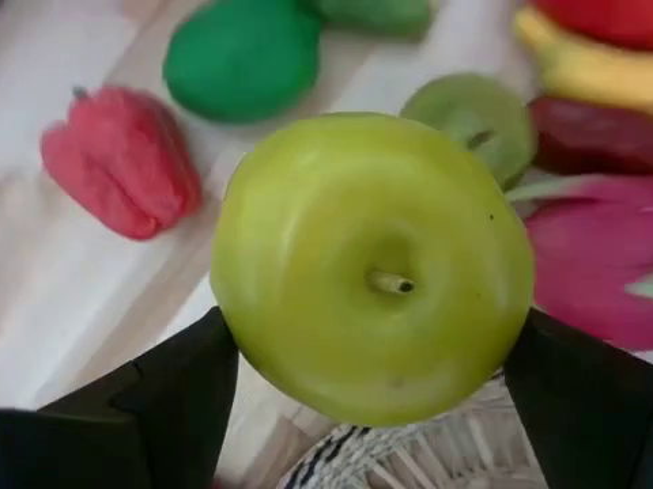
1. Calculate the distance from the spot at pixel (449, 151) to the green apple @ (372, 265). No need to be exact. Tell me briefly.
About 0.03 metres apart.
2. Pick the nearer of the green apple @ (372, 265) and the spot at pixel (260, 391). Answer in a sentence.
The green apple @ (372, 265) is nearer.
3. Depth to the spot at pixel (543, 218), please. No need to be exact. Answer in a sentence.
Its depth is about 0.21 metres.
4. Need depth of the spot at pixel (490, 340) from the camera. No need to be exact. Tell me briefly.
Maybe 0.09 metres.
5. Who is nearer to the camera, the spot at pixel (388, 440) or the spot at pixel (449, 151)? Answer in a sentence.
It looks like the spot at pixel (449, 151) is nearer.
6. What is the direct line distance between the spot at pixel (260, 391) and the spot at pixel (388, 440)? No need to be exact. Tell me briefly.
About 0.08 metres.
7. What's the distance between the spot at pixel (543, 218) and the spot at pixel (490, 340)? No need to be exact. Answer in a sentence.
I get 0.14 metres.
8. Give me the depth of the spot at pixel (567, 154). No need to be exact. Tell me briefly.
Somewhere near 0.24 metres.
